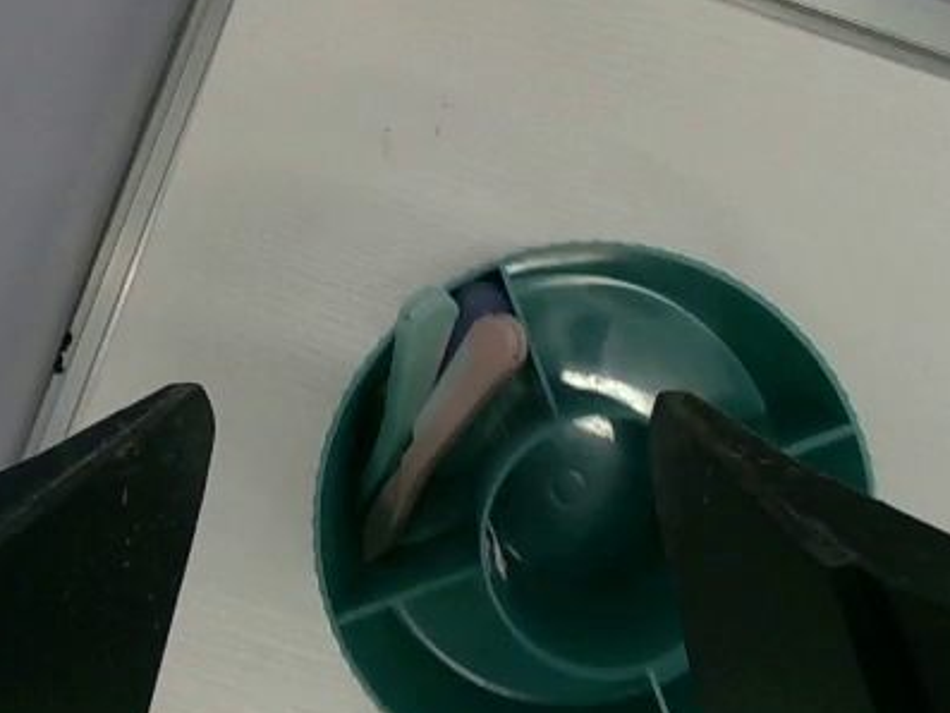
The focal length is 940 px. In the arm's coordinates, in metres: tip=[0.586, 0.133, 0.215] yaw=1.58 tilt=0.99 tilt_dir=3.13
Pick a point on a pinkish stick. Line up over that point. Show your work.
Pinkish stick: at (458, 405)
Going straight down, the gripper lands at: (436, 404)
Gap right in the picture ≈ 0.006 m
Gap up in the picture ≈ -0.001 m
Picture right, in the arm's axes = (cos(yaw), sin(yaw)) = (cos(1.58), sin(1.58)) = (-0.009, 1.000)
Picture up, in the arm's axes = (-sin(yaw), cos(yaw)) = (-1.000, -0.009)
Move = gap right × picture right + gap up × picture up = 0.006 × (-0.009, 1.000) + (-0.001) × (-1.000, -0.009) = (0.001, 0.006) m
Target = tip + move = (0.586, 0.133) + (0.001, 0.006) = (0.587, 0.139) m
Distance to move = √(0.001² + 0.006²) = 0.006 m
Lined up already (within 0.02 m)? 0.006 < 0.02, so yes
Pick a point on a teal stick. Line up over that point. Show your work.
Teal stick: at (407, 393)
Going straight down, the gripper lands at: (436, 404)
Gap right in the picture ≈ -0.008 m
Gap up in the picture ≈ 0.002 m
Picture right, in the arm's axes = (cos(yaw), sin(yaw)) = (cos(1.58), sin(1.58)) = (-0.009, 1.000)
Picture up, in the arm's axes = (-sin(yaw), cos(yaw)) = (-1.000, -0.009)
Move = gap right × picture right + gap up × picture up = -0.008 × (-0.009, 1.000) + 0.002 × (-1.000, -0.009) = (-0.002, -0.008) m
Target = tip + move = (0.586, 0.133) + (-0.002, -0.008) = (0.584, 0.125) m
Distance to move = √((-0.002)² + (-0.008)²) = 0.008 m
Lined up already (within 0.02 m)? 0.008 < 0.02, so yes
